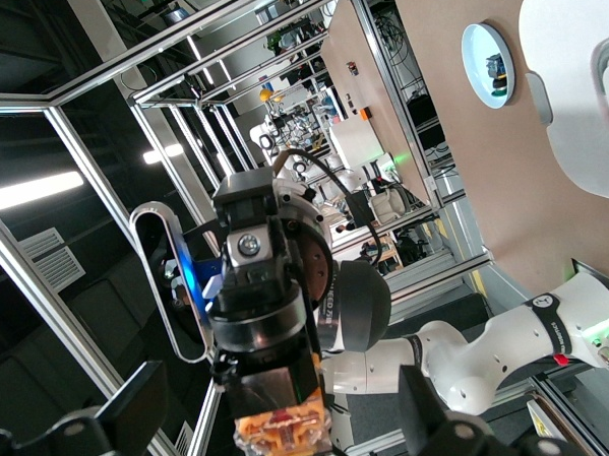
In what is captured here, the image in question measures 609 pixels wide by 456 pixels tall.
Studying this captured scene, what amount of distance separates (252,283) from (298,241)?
0.254ft

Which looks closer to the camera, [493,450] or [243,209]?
[493,450]

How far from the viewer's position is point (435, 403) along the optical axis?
117 mm

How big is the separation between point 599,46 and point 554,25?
5.6cm

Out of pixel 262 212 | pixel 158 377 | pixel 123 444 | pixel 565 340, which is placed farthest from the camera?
pixel 565 340

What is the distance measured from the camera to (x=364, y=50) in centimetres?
203.0

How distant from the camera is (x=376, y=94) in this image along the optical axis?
7.407 feet

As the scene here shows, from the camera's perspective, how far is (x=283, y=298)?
0.714 ft

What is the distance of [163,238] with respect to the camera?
30.1 cm

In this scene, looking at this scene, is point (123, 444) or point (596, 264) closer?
point (123, 444)

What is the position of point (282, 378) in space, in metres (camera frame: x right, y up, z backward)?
(-0.012, -0.082, -0.214)

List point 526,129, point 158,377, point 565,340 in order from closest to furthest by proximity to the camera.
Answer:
point 158,377
point 565,340
point 526,129

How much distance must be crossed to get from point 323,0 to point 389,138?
0.938 m

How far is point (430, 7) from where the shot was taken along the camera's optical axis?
1.012 meters

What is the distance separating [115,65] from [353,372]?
1164 millimetres

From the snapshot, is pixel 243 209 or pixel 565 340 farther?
pixel 565 340

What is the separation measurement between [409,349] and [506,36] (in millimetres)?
649

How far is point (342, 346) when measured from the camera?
14.66 inches

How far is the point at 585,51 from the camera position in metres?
0.352

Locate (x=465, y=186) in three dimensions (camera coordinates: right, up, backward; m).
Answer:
(0.576, 0.150, -1.399)

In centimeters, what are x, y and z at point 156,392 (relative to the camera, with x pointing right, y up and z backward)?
(-5.3, -5.9, -14.0)

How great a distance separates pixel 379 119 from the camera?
8.262ft

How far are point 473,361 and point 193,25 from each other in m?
1.203
